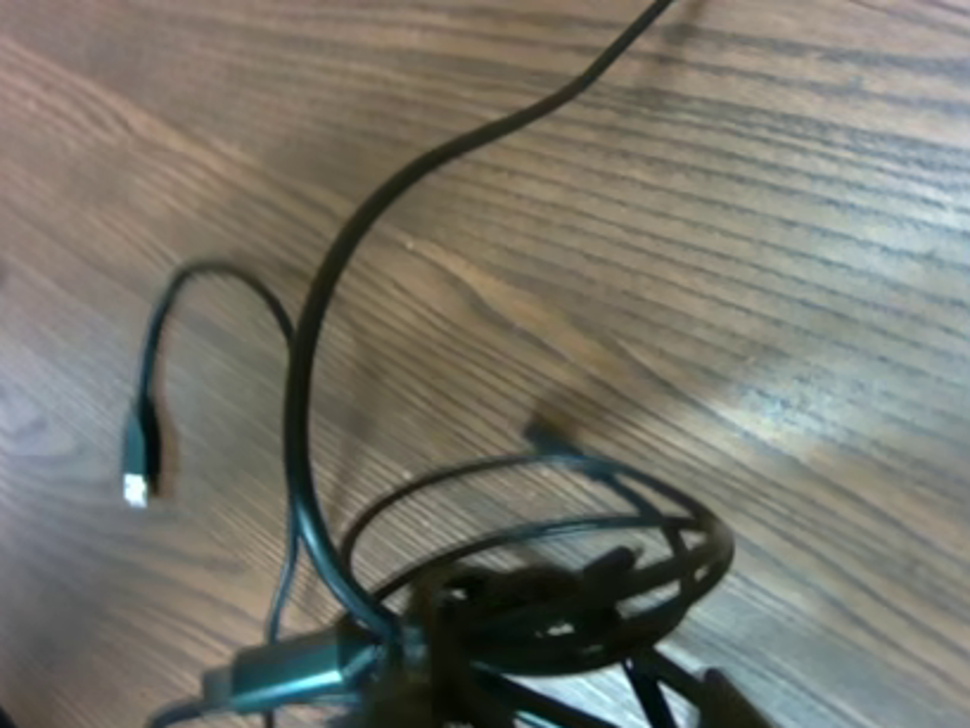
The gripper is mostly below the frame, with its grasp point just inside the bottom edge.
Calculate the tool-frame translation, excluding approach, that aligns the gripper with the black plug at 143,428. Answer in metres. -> 0.202 metres to the left and 0.078 metres down
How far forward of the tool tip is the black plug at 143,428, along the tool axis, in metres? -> approximately 0.248 metres
